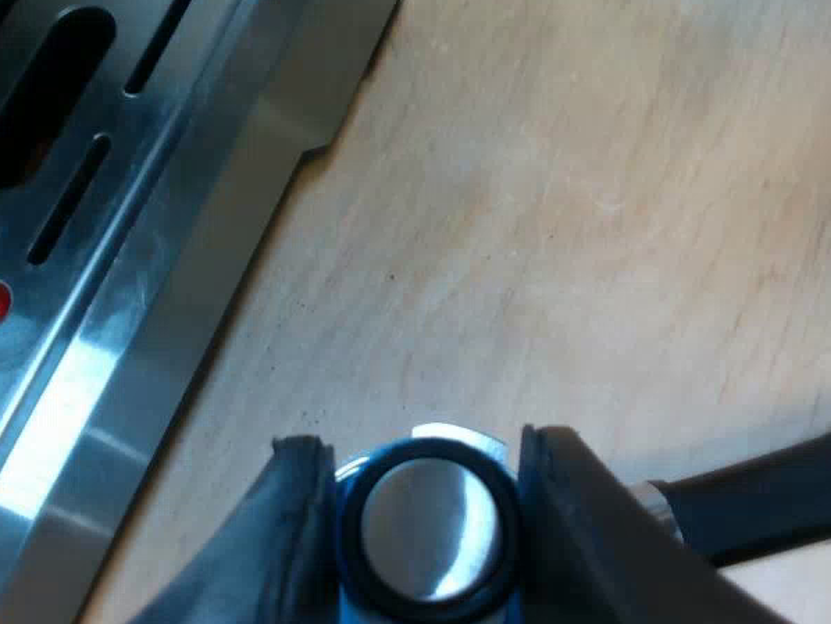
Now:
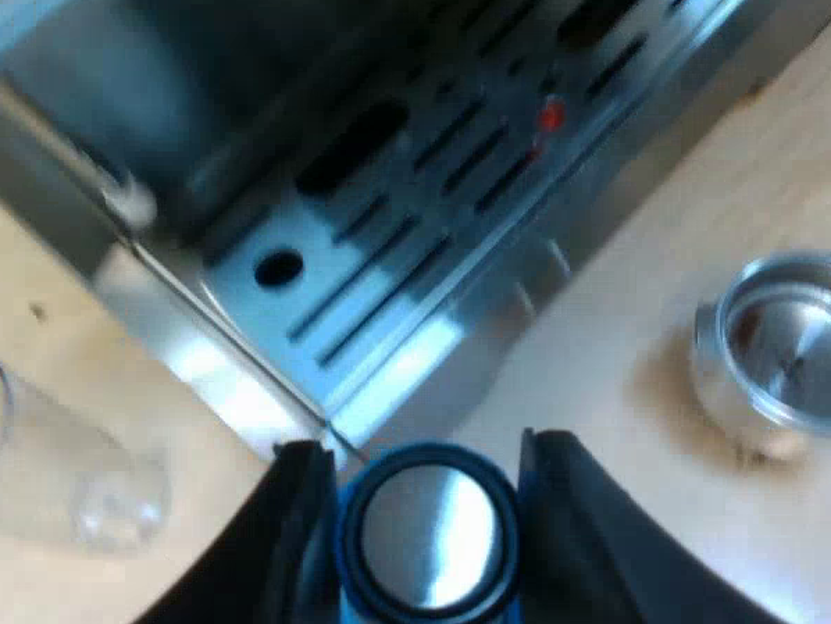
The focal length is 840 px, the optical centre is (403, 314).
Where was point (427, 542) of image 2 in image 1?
moved
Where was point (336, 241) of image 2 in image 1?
out of view
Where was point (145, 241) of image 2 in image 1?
out of view
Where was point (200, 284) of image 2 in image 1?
out of view
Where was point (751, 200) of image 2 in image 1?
[357, 306]
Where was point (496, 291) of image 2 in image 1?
out of view
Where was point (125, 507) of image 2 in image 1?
out of view
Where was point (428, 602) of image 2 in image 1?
moved
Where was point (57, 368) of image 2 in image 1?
out of view
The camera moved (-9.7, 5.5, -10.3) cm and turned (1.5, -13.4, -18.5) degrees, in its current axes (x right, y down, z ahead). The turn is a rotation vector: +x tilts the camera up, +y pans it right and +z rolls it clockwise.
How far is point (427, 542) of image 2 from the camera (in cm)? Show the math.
Match in image 1: it moved, so can't triangulate
Depth ≈ 10.4 cm
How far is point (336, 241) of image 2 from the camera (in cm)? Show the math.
Match in image 1: out of view, so can't triangulate
Depth ≈ 30.3 cm
